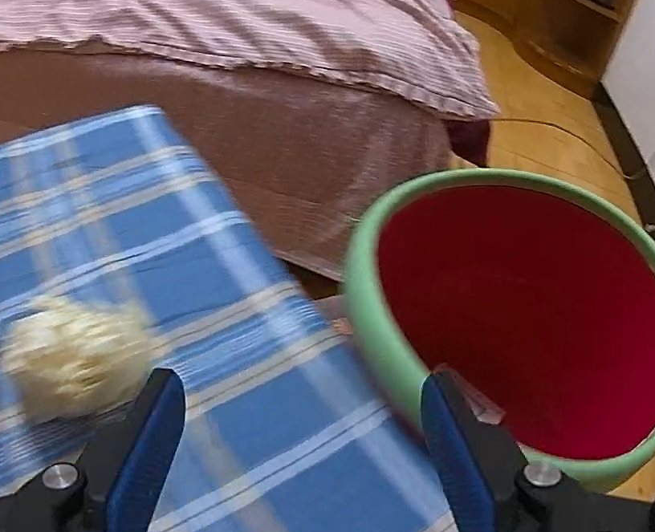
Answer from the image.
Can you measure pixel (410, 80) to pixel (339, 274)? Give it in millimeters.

339 mm

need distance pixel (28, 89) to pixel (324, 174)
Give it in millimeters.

560 mm

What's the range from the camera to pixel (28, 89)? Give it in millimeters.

727 mm

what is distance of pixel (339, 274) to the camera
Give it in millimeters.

829 mm

